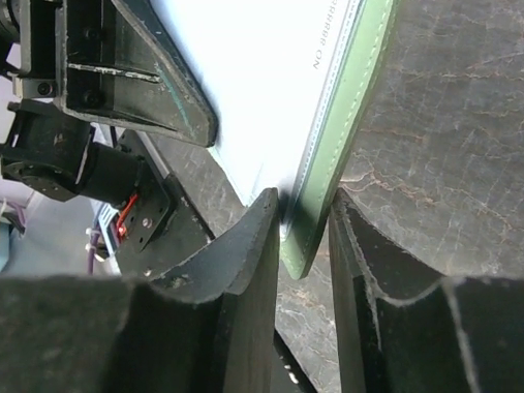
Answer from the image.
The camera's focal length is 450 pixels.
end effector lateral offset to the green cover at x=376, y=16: right by 0.7 in
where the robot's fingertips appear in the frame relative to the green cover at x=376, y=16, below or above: below
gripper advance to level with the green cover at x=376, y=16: 0.4 in
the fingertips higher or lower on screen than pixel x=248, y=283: higher
